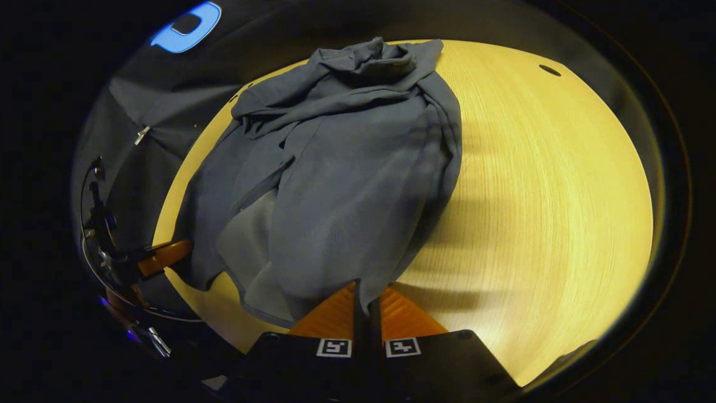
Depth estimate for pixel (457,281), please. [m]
around 0.116 m
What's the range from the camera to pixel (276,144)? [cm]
around 22.6 cm
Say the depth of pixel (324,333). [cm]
around 7.4 cm
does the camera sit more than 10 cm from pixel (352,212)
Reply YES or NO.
YES
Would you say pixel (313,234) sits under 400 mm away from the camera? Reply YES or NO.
YES
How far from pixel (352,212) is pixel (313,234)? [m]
around 0.036 m
